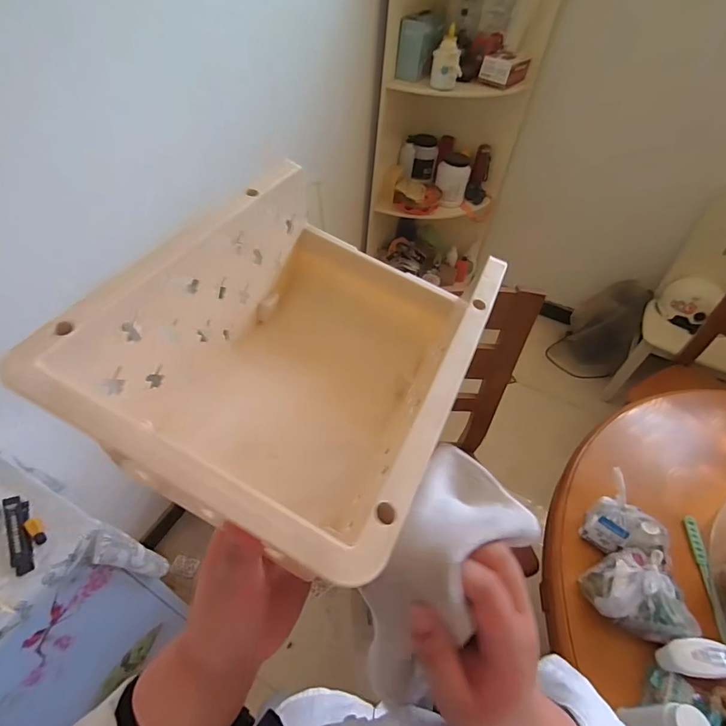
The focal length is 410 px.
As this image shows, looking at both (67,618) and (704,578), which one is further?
(704,578)

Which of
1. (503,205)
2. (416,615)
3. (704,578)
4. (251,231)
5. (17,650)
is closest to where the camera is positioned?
(416,615)

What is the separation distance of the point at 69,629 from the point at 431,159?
2.177 meters

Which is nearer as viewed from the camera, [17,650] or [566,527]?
[17,650]

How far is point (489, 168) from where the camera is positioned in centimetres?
205.5

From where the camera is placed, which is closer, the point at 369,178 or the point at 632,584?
the point at 632,584

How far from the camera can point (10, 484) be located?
0.693 m

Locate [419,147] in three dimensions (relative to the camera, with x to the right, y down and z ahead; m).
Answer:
(0.276, -1.052, 1.995)

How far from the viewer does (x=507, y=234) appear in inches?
87.97

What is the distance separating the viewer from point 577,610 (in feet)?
2.380

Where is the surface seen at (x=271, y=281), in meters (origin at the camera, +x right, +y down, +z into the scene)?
(-0.083, -0.074, 0.370)

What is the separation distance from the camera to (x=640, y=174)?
1736mm

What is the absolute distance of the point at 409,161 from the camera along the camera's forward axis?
2.003 meters

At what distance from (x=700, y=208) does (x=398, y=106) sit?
52.56 inches

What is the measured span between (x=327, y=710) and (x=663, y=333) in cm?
197.7

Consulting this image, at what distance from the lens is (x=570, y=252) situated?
2.114 metres

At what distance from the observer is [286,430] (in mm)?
318

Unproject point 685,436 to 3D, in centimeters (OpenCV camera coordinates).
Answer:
(72.4, 16.5, 91.9)

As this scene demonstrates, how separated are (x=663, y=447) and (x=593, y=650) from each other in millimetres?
475

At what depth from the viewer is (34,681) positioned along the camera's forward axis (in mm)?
662

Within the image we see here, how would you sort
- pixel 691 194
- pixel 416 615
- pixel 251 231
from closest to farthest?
pixel 416 615 → pixel 251 231 → pixel 691 194

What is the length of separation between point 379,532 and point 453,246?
233.2 cm

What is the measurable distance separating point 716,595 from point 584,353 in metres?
1.543
